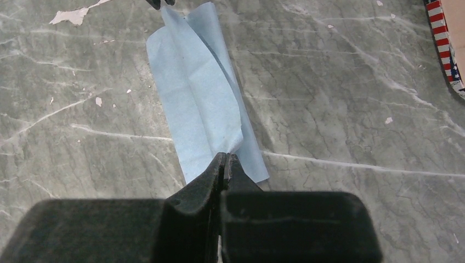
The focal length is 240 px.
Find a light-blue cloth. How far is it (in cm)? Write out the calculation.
Position in the image: (197, 87)
Opposite edges: (164, 109), (238, 86)
Size in the image = √((238 − 164)² + (109 − 86)²) = 77 px
True size ≈ 6.2 cm
Distance from the camera = focal length × true size / size in the image = 240 × 6.2 / 77 = 19.3 cm
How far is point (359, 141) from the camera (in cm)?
16.7
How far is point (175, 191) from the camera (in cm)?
18.6
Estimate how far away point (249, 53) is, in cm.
18.2
